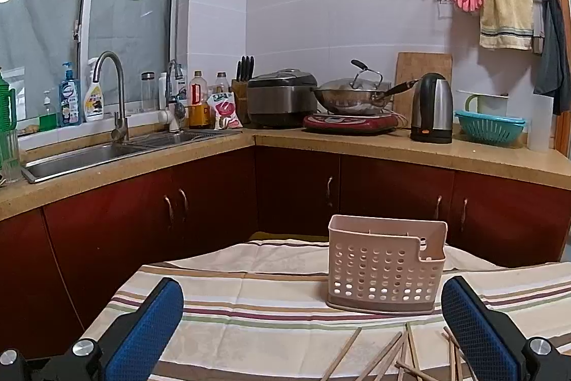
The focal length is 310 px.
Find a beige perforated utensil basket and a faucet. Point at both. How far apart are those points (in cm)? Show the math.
Beige perforated utensil basket: pixel (384, 263), depth ≈ 45.8 cm
Faucet: pixel (119, 134), depth ≈ 105.9 cm
Offset in the image plane ≈ 94.1 cm
Depth offset = 105.9 - 45.8 = 60.1 cm
Distance = √(offset in the image plane² + depth offset²) = √(94.1² + 60.1²) = 111.7 cm
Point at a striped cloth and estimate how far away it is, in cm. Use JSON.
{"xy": [257, 336], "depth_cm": 43.8}
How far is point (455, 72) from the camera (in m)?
1.219
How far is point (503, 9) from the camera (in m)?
0.928
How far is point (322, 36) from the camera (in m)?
1.502
